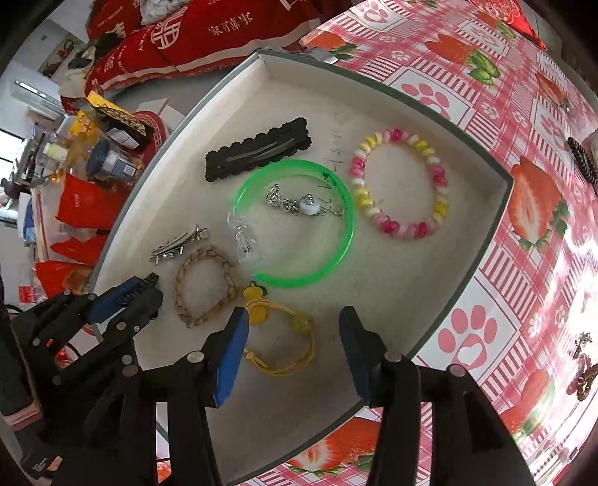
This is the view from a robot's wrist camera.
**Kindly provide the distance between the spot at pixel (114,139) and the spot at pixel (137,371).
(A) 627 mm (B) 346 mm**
A

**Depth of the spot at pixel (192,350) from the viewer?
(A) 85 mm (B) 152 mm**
B

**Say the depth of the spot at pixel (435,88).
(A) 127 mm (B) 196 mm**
A

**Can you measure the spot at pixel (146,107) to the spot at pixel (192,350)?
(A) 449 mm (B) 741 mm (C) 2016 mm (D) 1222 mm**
D

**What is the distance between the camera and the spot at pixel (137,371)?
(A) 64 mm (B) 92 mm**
A

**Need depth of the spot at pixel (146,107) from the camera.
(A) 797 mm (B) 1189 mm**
A

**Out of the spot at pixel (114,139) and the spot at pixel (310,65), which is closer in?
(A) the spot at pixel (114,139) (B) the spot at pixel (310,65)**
B

